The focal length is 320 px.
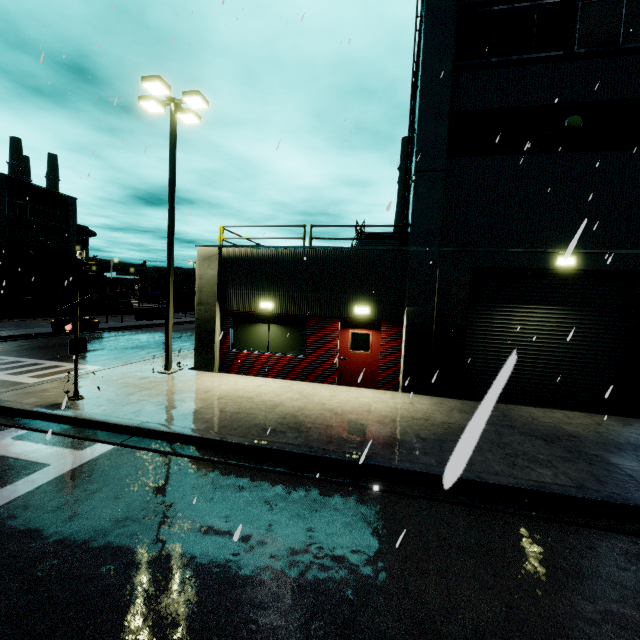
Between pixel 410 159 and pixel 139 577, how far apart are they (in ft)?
66.1

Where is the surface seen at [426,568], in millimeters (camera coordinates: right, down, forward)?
(1335, 3115, 4012)

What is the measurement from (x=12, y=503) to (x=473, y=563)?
6662 mm

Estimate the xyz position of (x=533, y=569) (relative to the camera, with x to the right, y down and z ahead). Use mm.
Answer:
(2721, 3180, 4078)

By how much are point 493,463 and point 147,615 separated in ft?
19.6

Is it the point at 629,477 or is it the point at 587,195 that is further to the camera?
the point at 587,195

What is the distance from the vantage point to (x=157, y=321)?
3353 cm

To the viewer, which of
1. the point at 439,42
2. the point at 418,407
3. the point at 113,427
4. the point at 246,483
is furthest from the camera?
the point at 439,42

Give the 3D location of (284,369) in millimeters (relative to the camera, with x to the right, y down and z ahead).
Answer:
(-1345, 1876, 12125)

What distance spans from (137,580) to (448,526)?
4171 millimetres

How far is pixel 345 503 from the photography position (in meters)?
5.23

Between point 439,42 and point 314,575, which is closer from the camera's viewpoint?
point 314,575

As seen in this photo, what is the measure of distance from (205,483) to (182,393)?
4704 millimetres

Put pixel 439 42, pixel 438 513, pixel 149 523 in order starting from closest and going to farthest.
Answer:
pixel 149 523 < pixel 438 513 < pixel 439 42

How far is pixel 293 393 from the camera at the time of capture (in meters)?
10.3

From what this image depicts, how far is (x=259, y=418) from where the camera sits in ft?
26.3

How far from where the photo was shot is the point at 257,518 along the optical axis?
15.6ft

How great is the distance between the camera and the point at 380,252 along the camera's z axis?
36.6ft

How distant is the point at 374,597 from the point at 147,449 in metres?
5.16

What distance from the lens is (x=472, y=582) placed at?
3.84 metres

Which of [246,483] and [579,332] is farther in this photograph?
[579,332]

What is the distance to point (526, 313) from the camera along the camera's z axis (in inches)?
416

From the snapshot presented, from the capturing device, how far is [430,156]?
1045 cm
